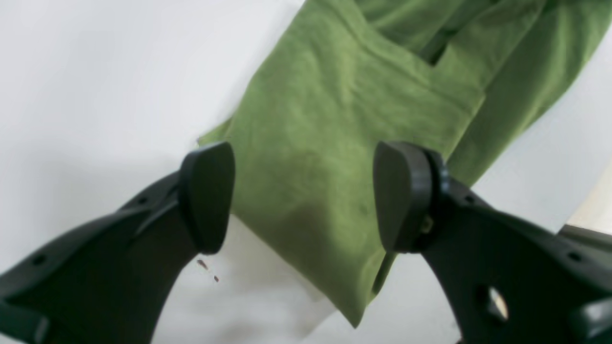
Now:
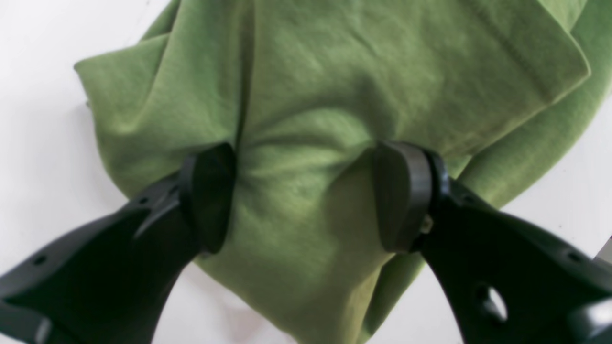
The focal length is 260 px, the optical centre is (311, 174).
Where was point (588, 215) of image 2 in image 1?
hidden
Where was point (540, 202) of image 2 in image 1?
hidden
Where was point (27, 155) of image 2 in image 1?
hidden
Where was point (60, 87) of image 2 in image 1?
[163, 170]
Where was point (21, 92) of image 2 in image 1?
[141, 175]
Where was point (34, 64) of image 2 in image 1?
[149, 159]
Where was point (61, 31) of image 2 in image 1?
[164, 139]
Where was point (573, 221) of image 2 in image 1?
hidden
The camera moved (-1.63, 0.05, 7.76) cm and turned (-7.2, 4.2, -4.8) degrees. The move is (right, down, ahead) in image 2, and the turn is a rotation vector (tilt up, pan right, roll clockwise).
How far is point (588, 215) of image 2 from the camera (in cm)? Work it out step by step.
Match in image 1: hidden, so can't triangulate
Estimated depth ≈ 14.3 cm
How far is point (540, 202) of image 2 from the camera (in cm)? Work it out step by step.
Match in image 1: hidden, so can't triangulate
Estimated depth ≈ 14.0 cm
